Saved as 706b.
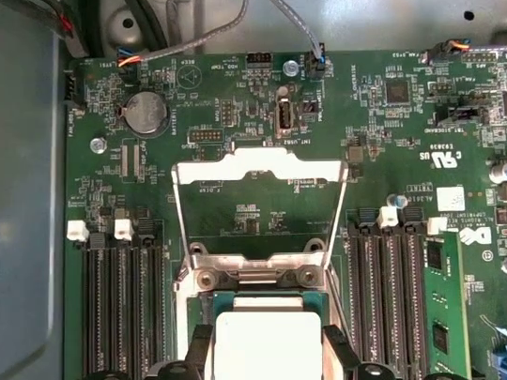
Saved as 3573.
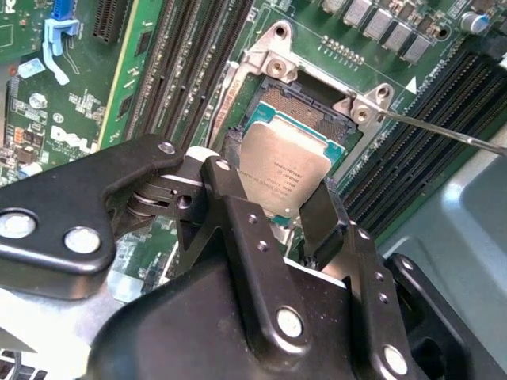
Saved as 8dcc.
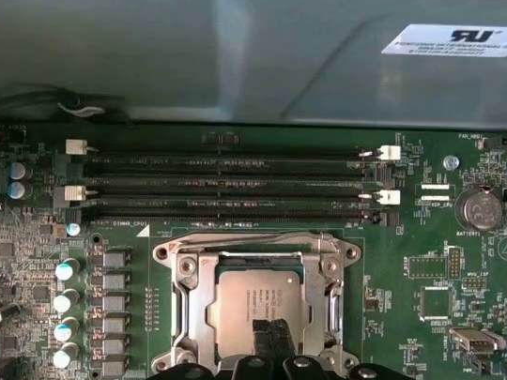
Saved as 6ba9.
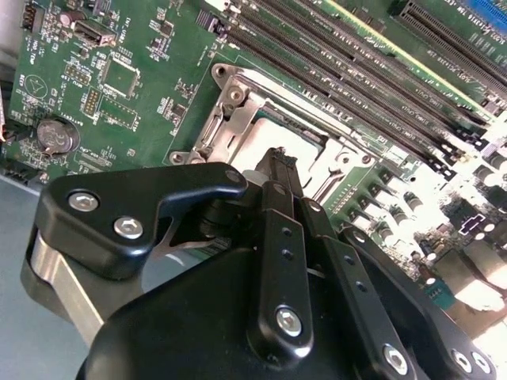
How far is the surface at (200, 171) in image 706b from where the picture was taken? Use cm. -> 12.8
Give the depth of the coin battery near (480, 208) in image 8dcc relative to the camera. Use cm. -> 18.8
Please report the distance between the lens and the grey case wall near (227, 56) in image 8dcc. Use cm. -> 9.7
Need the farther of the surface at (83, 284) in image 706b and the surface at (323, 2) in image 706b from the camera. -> surface at (323, 2) in image 706b
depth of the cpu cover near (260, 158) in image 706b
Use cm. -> 12.2
